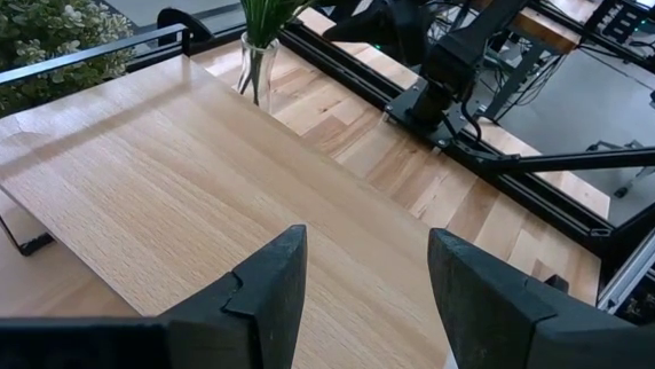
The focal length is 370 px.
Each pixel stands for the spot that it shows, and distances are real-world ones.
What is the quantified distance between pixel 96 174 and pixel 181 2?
8.383ft

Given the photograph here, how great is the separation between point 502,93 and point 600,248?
1.249 metres

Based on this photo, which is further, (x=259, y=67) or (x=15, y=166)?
(x=259, y=67)

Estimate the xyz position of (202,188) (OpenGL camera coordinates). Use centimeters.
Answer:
(-9.6, -0.3, -28.9)

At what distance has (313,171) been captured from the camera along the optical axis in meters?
0.330

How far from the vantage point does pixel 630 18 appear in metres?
1.992

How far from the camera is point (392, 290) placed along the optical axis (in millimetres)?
273

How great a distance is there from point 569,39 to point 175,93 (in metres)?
1.507

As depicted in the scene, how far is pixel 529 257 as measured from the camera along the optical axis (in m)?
0.535

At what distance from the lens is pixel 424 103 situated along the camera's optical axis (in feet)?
2.079

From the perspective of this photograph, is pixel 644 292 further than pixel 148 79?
Yes

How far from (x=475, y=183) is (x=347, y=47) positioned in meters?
0.396

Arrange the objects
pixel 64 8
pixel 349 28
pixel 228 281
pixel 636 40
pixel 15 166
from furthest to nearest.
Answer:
pixel 636 40 → pixel 349 28 → pixel 64 8 → pixel 15 166 → pixel 228 281

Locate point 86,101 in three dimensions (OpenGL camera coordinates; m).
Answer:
(-0.201, 0.069, -0.313)

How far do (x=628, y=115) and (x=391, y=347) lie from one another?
377.6 centimetres

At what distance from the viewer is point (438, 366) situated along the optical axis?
24.4 cm

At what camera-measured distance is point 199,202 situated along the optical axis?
28.0cm

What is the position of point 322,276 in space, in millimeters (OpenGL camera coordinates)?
(-3, -66, -266)

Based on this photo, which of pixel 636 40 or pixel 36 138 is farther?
pixel 636 40

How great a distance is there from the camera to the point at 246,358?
0.058 m

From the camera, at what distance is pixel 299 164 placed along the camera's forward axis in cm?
33.2

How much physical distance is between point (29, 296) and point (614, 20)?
2.653 metres

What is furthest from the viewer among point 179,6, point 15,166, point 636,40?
point 179,6
